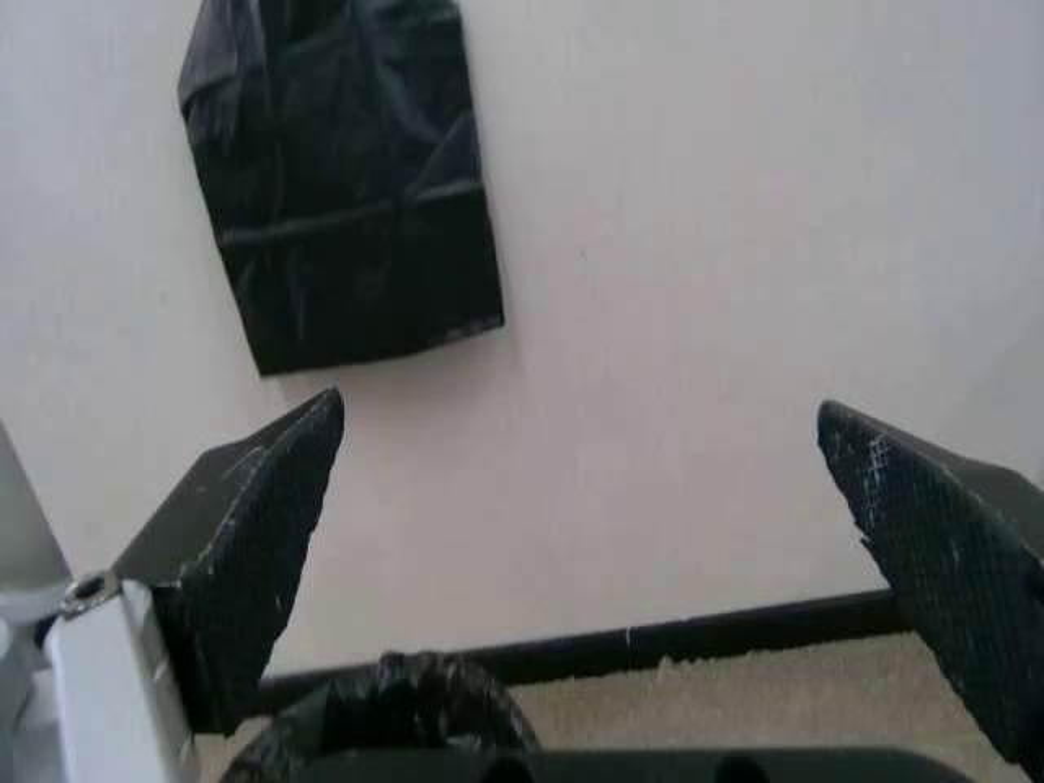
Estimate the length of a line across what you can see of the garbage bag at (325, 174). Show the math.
Real size ~ 29.4 cm
Opposite edges: (205, 192), (478, 152)
Size in the image = sqrt((478 - 205)**2 + (192 - 152)**2) = 276 px
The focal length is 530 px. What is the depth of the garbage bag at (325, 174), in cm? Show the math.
Distance from the camera = focal length * real size / size in the image = 530 * 29.4 / 276 = 56.5 cm
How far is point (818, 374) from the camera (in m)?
0.607
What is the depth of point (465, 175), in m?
0.543
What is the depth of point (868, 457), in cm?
10.2
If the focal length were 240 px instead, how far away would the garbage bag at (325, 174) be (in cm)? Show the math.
Distance from the camera = focal length * real size / size in the image = 240 * 29.4 / 276 = 25.6 cm
